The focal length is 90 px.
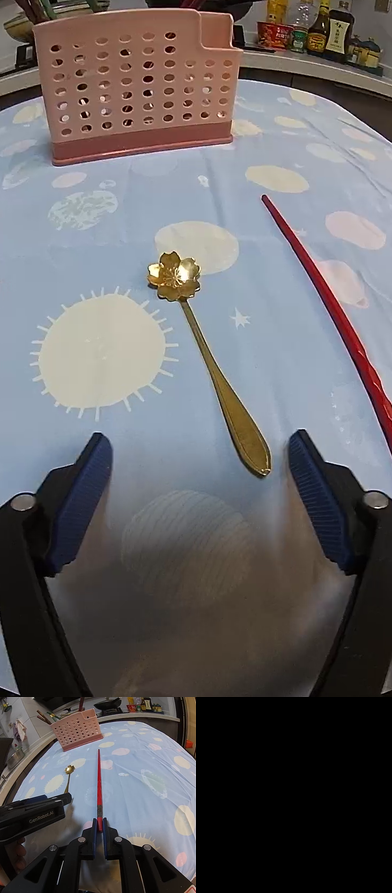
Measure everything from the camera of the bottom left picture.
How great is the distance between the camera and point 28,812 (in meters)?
0.06

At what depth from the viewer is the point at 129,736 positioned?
292mm

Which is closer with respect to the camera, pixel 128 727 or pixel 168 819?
pixel 168 819

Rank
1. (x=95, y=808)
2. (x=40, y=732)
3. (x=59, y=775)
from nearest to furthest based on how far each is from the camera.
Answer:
1. (x=95, y=808)
2. (x=59, y=775)
3. (x=40, y=732)

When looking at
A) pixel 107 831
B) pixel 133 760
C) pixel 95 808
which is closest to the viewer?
pixel 107 831

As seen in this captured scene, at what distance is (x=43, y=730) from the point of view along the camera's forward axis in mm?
731

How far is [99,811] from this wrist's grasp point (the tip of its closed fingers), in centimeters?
1.8

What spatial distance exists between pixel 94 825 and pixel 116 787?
3.21 inches

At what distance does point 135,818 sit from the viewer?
114 millimetres

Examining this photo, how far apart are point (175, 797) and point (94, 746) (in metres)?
0.28

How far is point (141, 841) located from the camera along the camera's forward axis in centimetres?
9.3

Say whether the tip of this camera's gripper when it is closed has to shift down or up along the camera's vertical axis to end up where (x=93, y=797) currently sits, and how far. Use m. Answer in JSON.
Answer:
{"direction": "up", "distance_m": 0.037}

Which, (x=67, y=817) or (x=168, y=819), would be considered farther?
(x=67, y=817)

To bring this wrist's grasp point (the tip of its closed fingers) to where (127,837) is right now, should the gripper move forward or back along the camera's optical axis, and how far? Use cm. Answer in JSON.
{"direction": "back", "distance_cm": 2.7}

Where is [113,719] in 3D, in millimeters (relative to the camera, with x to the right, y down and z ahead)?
(131, -651, 596)

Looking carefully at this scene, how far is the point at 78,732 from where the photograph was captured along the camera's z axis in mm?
304

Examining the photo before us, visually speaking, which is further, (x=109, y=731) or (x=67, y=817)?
(x=109, y=731)

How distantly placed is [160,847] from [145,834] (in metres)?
0.03

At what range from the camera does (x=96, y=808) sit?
140 millimetres

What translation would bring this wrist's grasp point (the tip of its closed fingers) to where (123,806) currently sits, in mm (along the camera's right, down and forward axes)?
(32, -25, 3)

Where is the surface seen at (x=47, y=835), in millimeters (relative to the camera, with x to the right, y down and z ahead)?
(-88, 68, 134)

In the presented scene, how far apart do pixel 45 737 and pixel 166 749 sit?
109.8cm

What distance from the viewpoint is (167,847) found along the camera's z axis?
76 millimetres

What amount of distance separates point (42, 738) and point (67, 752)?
745mm

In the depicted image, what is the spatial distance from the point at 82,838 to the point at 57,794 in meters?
0.14

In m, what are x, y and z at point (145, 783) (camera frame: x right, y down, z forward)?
(0.080, -0.019, 0.142)

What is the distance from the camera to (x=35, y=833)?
14.3 centimetres
